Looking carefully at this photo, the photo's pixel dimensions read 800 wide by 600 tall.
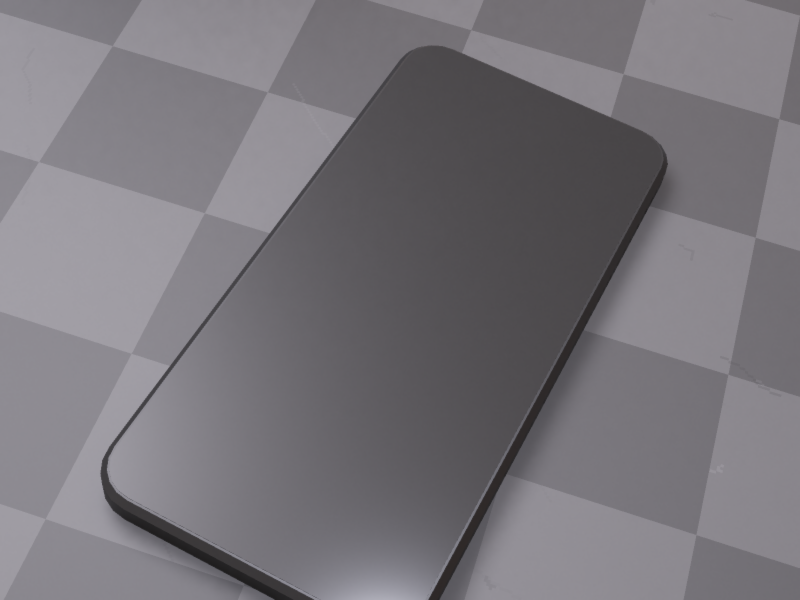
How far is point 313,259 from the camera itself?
0.327m

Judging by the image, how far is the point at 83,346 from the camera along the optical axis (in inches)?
12.46

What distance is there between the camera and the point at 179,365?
306 mm

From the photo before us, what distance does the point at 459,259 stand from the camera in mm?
331

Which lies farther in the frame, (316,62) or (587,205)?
(316,62)

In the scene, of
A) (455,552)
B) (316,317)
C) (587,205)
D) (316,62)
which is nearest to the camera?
(455,552)

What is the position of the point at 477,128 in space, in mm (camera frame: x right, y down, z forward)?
(20, -44, 357)

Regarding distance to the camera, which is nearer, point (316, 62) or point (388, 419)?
point (388, 419)

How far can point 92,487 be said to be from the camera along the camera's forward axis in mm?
296

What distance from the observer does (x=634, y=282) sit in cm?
34.3

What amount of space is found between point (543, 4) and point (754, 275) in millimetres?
106

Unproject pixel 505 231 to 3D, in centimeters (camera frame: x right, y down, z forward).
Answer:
(2.6, -1.7, 33.8)

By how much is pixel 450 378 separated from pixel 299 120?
3.61 inches

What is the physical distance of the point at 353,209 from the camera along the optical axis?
0.337 metres

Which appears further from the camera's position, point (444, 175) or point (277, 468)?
point (444, 175)

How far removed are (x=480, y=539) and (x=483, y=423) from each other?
26 millimetres

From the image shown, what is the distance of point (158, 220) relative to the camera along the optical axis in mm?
340

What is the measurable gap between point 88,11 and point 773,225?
0.636ft

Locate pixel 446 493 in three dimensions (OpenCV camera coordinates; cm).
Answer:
(1.0, 4.1, 29.4)

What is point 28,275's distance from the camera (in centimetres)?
32.6

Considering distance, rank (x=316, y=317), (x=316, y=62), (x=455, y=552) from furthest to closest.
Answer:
1. (x=316, y=62)
2. (x=316, y=317)
3. (x=455, y=552)

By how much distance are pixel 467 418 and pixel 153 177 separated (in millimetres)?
105

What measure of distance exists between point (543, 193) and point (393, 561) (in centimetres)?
10.8
